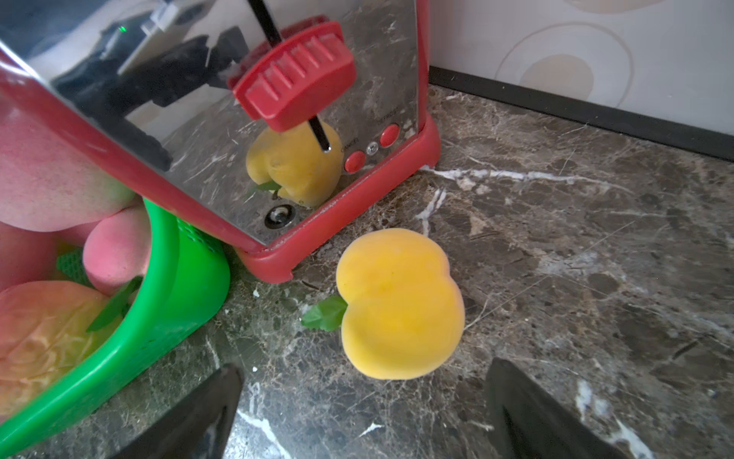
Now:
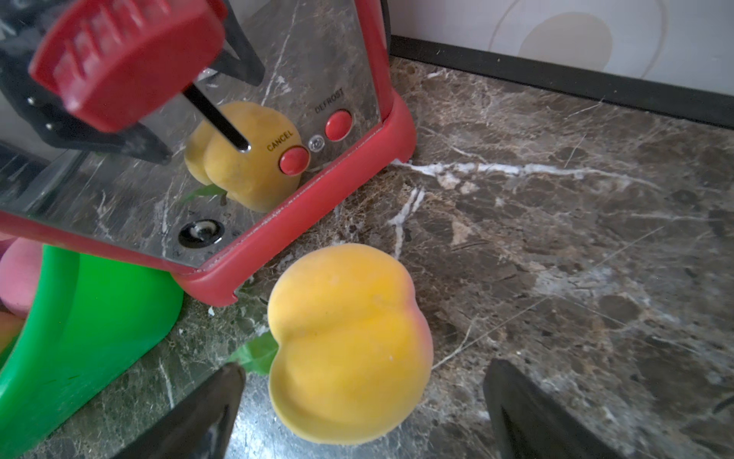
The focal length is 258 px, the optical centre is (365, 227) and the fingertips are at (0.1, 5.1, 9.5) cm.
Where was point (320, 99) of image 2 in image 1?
[383, 114]
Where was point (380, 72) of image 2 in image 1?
[423, 96]
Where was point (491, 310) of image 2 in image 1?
[503, 286]
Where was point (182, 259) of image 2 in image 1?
[261, 237]
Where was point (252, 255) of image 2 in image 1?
[310, 238]
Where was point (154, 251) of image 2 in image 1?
[244, 229]
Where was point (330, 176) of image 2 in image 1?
[376, 176]
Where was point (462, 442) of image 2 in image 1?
[483, 392]
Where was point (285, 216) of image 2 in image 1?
[338, 207]
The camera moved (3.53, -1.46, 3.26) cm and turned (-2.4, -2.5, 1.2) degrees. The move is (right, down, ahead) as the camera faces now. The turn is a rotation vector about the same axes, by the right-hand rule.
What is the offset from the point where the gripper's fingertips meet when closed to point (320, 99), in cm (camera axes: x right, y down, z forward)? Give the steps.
Match in image 1: (383, 114)
Lens distortion: small
With the camera's turn undone = (383, 114) rotated by (2.4, 2.5, -1.2) degrees = (392, 100)
Shift in x = 392 - 320 = 72 px
Pixels from centre = 392 - 365 = 27 px
Depth = (focal length * move right - pixels from centre * move ahead) / shift = (258 * 3.53 - 27 * 3.26) / 72 = (910.74 - 88.02) / 72 = 822.72 / 72 = 11.4 cm
Right of the camera: about -2.0 cm
Down from the camera: about -5.3 cm
Offset = (right, down, depth) - fingertips = (-2.0, -5.3, 11.4) - (0.1, 5.1, 9.5) = (-2.1, -10.4, 1.9) cm
Between the fingers? no
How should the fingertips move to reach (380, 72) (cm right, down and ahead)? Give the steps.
Match in image 1: (423, 96)
Lens distortion: small
With the camera's turn undone = (423, 96) rotated by (2.4, 2.5, -1.2) degrees = (433, 79)
Shift in x = 433 - 380 = 53 px
Pixels from centre = 433 - 365 = 68 px
Depth = (focal length * move right - pixels from centre * move ahead) / shift = (258 * 3.53 - 68 * 3.26) / 53 = (910.74 - 221.68) / 53 = 689.06 / 53 = 13.0 cm
Right of the camera: about 0.8 cm
Down from the camera: about -7.3 cm
Offset = (right, down, depth) - fingertips = (0.8, -7.3, 13.0) - (0.1, 5.1, 9.5) = (0.7, -12.4, 3.5) cm
Between the fingers? no
